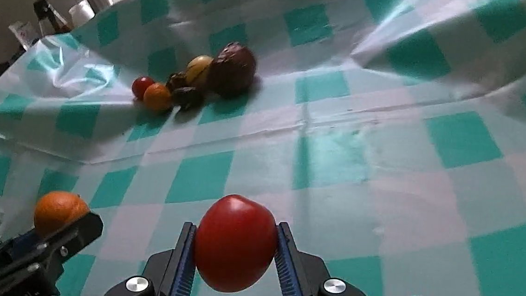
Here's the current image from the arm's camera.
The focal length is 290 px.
If a robot used the dark brown fruit at pixel (232, 71)'s position as its estimate of where the orange at pixel (59, 208) is, which way would that estimate be off in the image, left or right? right
To shift a zoomed-in viewing window from the orange at pixel (59, 208) over to the dark brown fruit at pixel (232, 71), would the window move right or left? right
By the rule that equal-sized things look smaller with distance, which of two equal-sized objects at these positions would seem smallest, the dark brown fruit at pixel (232, 71) or the orange at pixel (59, 208)? the dark brown fruit
Pulled directly away from the camera, would the orange at pixel (59, 208) lead the way ahead of the red tomato at pixel (237, 233)? yes
